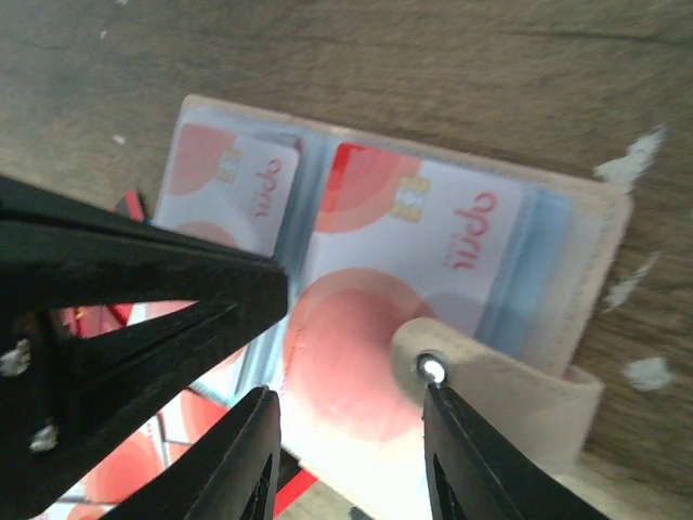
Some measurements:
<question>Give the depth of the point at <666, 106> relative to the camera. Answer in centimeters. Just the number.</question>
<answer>8.9</answer>
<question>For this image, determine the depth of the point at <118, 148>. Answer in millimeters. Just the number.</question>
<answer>205</answer>
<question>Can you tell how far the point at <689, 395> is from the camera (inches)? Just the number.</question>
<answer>3.4</answer>
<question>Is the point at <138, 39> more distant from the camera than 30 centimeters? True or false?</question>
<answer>False</answer>
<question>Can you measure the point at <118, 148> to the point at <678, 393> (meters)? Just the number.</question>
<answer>0.230</answer>
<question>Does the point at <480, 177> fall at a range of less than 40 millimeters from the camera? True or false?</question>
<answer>False</answer>
